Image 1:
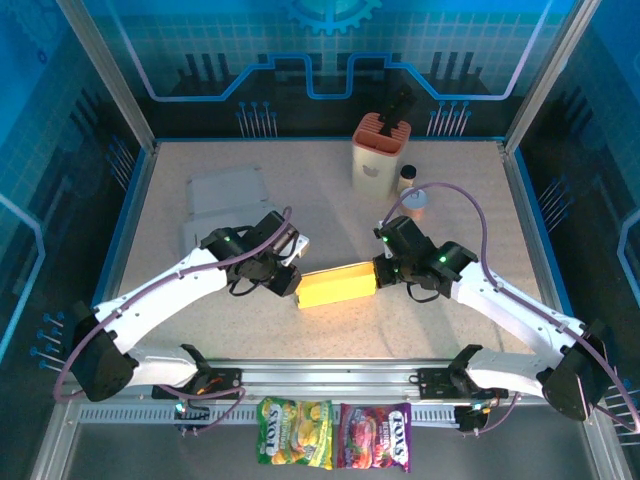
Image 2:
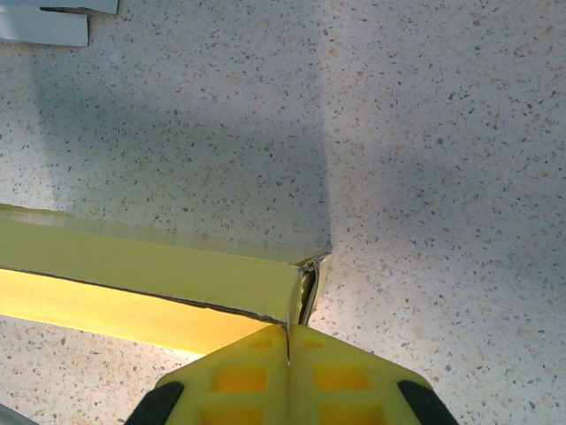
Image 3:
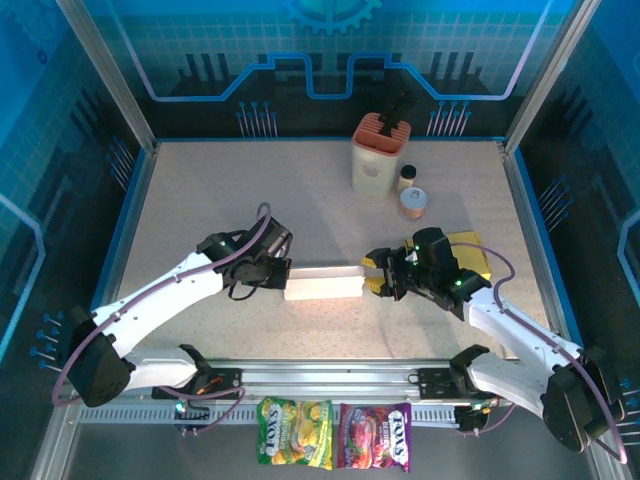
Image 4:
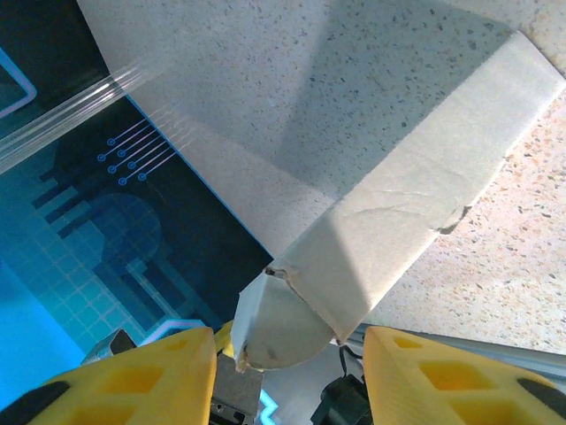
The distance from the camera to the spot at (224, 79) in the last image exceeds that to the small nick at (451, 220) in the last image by 238 mm.
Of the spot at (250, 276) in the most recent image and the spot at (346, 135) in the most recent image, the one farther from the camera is the spot at (250, 276) in the most recent image.
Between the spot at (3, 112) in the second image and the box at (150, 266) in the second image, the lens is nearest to the box at (150, 266) in the second image.
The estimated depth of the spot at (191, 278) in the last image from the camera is 758 mm.
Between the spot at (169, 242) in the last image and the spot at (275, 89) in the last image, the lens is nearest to the spot at (275, 89) in the last image.
